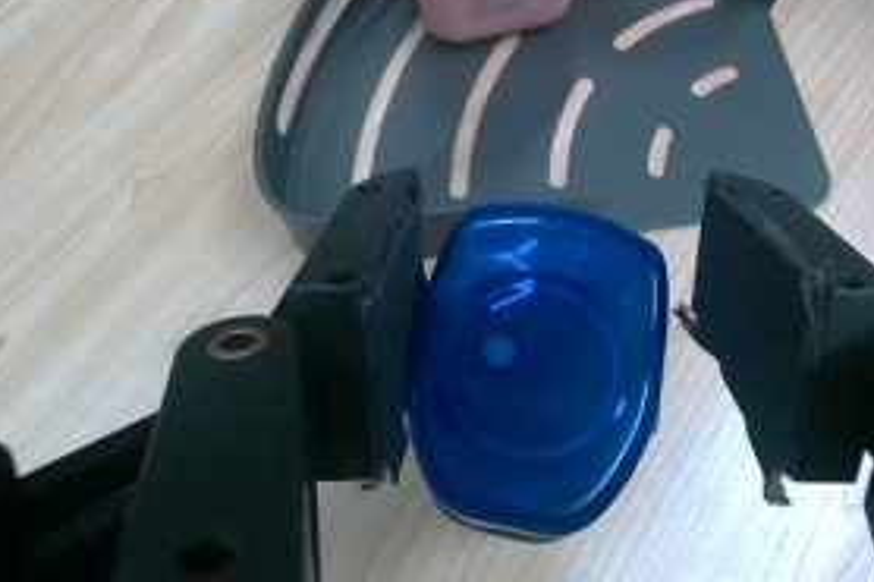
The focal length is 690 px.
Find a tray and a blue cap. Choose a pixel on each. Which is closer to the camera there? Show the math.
Tray: pixel (589, 111), depth ≈ 29.5 cm
Blue cap: pixel (539, 344), depth ≈ 8.6 cm
Comparison: 8.6 < 29.5
Answer: blue cap
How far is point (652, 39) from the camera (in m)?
0.311
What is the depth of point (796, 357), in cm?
7.8
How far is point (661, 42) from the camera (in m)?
0.310
